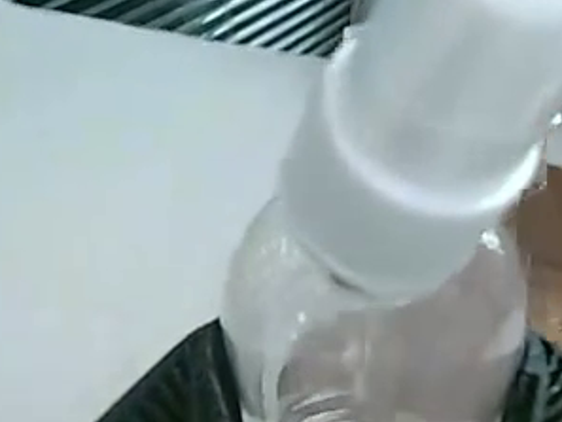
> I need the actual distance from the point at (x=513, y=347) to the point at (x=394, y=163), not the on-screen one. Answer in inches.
1.8
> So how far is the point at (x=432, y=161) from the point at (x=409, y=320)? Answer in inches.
1.3
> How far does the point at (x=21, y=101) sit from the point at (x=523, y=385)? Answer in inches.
20.5
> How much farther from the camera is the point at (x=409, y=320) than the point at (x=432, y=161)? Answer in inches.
1.0
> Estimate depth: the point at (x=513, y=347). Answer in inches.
4.6
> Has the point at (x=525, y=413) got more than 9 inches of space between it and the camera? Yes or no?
No.
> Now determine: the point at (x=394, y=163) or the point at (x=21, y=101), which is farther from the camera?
point at (x=21, y=101)
